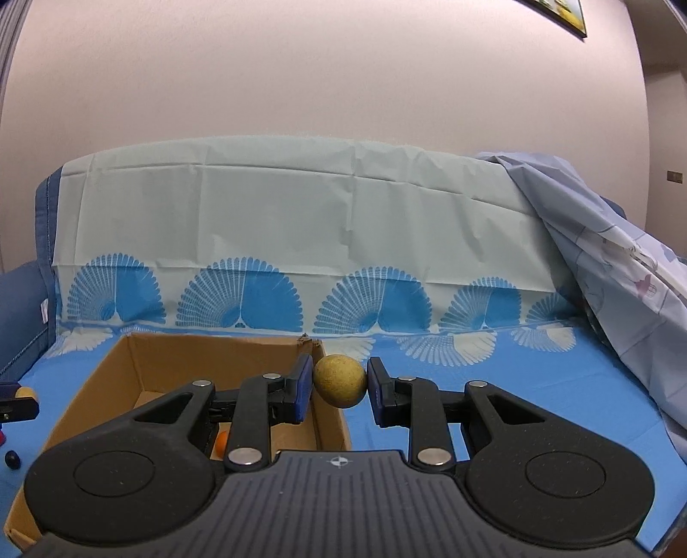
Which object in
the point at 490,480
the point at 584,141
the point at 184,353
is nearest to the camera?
the point at 490,480

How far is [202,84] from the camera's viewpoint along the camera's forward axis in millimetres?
669

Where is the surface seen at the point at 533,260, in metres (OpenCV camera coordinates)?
(0.538, -0.078, 0.774)

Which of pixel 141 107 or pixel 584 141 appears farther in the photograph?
pixel 584 141

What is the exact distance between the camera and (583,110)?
0.882 metres

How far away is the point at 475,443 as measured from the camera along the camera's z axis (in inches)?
2.89

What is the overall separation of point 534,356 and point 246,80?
0.990 meters

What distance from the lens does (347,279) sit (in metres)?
0.694

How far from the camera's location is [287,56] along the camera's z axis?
68.9 centimetres

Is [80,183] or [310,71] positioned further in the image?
[310,71]

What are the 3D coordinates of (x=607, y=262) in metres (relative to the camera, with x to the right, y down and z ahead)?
(0.694, -0.066, 0.616)

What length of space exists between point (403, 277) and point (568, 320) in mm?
580

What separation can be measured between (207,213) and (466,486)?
2.206ft

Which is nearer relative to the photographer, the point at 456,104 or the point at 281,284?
the point at 281,284

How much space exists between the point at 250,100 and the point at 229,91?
0.218ft

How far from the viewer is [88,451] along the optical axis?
0.152ft

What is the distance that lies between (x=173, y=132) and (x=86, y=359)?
594 mm

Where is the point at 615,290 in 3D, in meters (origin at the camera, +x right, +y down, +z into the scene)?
(0.709, 0.005, 0.601)

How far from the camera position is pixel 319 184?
0.660 meters

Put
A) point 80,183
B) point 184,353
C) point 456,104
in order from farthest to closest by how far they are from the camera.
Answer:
point 456,104 → point 80,183 → point 184,353

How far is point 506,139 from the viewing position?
0.856 meters

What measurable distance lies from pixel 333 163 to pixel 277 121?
0.755 ft

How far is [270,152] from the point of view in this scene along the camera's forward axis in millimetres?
633
